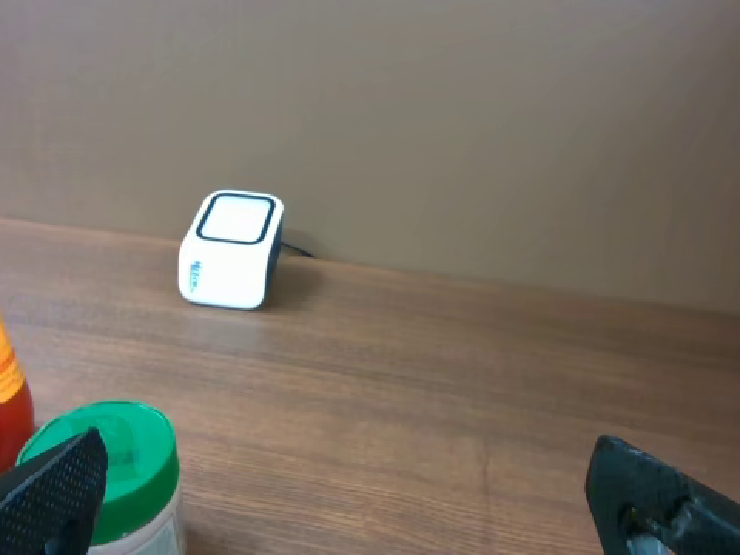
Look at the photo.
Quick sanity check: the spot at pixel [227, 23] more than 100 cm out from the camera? no
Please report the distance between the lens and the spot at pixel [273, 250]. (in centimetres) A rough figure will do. around 51 cm
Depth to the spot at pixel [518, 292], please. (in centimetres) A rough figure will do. around 62 cm
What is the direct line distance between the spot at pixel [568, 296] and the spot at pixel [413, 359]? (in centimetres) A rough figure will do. around 27 cm
